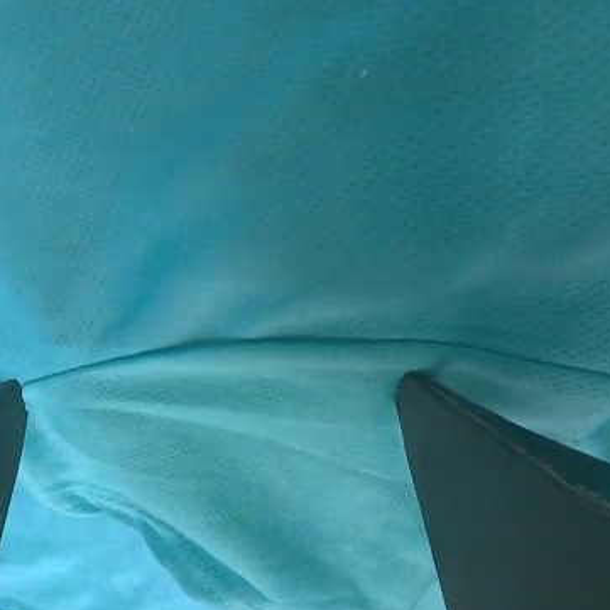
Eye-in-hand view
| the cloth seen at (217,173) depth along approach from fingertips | 1.7 cm. |
